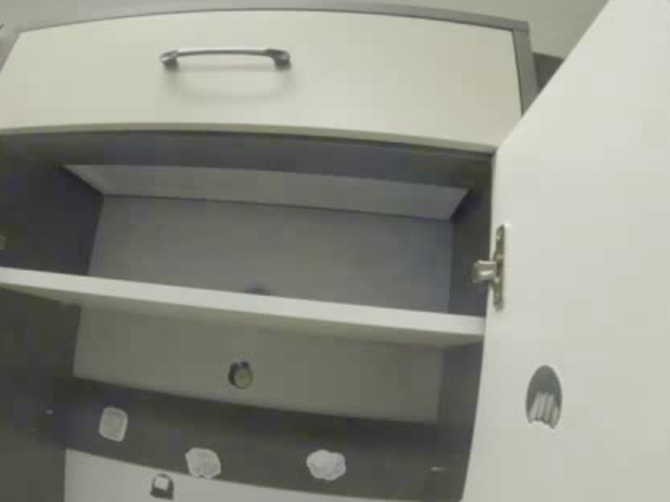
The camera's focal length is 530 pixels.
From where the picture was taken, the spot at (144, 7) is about 440 millimeters away.
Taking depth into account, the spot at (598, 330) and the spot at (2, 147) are 514 millimeters apart.
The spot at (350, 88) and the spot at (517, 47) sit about 174 millimeters from each other.
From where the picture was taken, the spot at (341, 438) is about 588 millimeters away.
